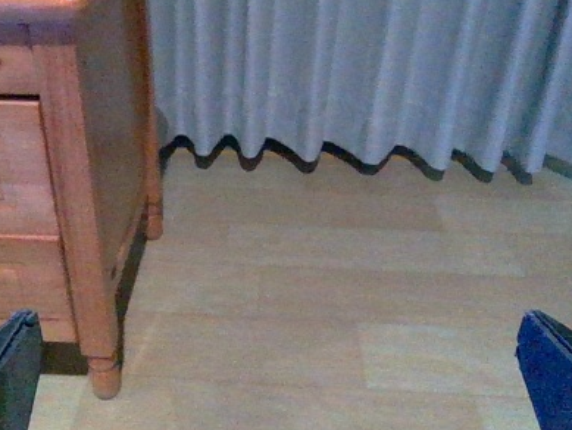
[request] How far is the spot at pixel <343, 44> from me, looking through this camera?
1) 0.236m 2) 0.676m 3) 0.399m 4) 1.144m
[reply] 4
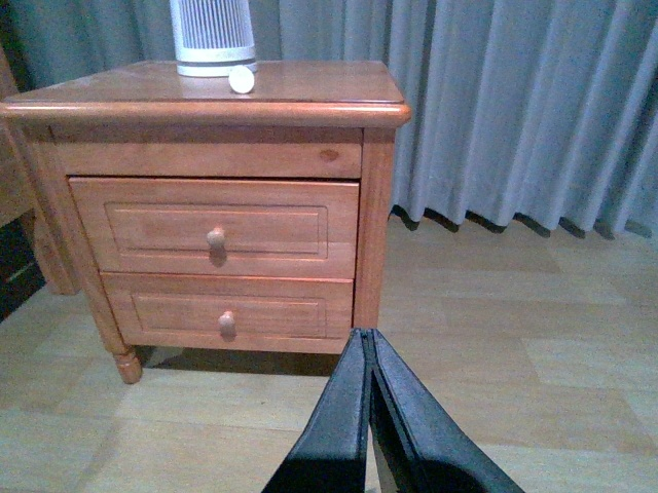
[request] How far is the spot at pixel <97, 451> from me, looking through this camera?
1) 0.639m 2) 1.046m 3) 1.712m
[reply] 1
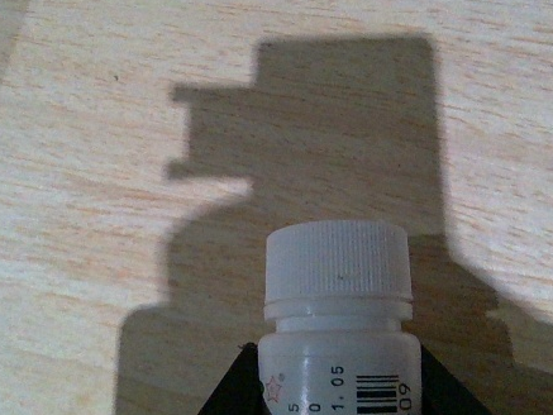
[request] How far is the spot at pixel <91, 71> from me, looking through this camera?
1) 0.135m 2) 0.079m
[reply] 1
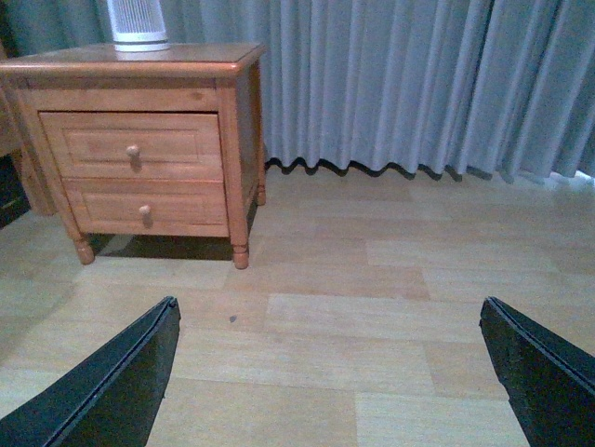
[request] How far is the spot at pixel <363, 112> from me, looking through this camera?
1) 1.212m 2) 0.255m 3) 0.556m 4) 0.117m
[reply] 1
